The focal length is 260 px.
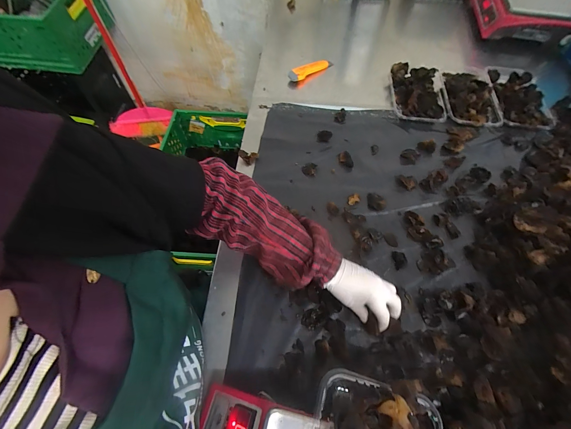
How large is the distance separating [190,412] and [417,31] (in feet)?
4.450

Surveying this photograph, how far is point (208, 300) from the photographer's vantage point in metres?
0.455

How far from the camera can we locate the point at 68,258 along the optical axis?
18.6 centimetres

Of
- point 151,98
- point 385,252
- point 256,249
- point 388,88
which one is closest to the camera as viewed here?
point 256,249

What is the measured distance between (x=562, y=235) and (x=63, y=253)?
2.343 ft

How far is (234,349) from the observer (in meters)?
0.422

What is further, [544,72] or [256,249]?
[544,72]

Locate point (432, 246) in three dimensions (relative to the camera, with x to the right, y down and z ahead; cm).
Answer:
(28.2, 6.0, 50.5)

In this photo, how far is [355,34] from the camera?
0.939m

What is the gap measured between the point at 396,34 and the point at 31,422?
1.390 meters

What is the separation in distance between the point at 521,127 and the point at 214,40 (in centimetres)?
146.7

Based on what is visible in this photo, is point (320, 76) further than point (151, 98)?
No

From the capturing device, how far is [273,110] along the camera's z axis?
2.238ft

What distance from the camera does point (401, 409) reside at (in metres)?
0.270

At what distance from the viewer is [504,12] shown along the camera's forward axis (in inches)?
32.41

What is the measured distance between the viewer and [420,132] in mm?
658

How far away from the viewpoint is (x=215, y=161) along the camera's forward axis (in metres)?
0.378

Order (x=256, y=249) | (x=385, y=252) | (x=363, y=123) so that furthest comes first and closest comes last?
(x=363, y=123) → (x=385, y=252) → (x=256, y=249)

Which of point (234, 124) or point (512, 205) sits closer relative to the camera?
point (512, 205)

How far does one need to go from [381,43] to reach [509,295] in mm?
1068

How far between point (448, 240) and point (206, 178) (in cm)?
46.9

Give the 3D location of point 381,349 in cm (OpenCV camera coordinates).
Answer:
(14.8, 20.9, 40.7)

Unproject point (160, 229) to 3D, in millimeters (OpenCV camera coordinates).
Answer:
(-120, 15, 253)
